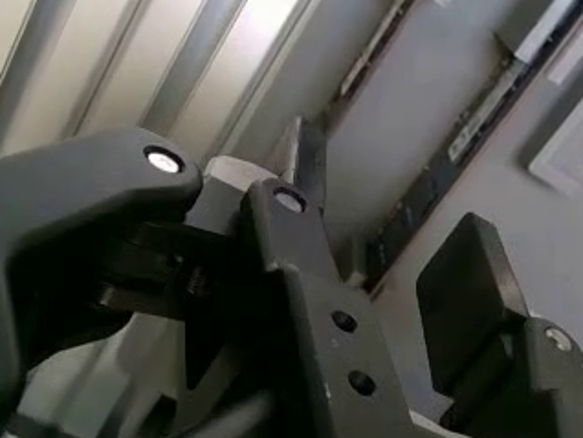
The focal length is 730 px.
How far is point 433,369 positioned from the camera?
5.37 inches

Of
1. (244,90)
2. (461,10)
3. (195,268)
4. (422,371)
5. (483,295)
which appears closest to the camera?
(195,268)

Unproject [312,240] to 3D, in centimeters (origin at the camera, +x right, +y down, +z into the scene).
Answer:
(0.3, 0.3, 10.8)

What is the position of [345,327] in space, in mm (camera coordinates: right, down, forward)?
(7, 14, 91)

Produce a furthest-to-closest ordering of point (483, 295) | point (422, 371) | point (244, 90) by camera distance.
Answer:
point (422, 371) → point (244, 90) → point (483, 295)

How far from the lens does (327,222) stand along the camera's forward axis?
229 millimetres

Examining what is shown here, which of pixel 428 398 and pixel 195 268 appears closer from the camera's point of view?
pixel 195 268

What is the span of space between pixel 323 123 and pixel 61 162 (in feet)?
0.41

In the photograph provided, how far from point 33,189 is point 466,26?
0.471 ft

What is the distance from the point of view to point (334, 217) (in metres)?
0.23

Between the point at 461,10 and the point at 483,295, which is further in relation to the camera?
the point at 461,10

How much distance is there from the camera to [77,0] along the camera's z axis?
0.684 ft

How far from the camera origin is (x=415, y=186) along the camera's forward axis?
0.715ft

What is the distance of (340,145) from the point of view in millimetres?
217

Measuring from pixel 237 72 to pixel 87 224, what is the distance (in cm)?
13.2

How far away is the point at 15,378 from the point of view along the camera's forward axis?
6.6cm

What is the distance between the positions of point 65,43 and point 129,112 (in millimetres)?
26

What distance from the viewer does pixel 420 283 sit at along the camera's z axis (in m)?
0.16

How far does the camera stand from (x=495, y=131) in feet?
0.61

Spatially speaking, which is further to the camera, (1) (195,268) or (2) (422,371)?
(2) (422,371)

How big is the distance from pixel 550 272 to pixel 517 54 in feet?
0.28

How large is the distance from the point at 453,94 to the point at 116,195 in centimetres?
13.6

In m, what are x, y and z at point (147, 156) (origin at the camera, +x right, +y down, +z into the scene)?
(-0.021, -0.009, 0.108)
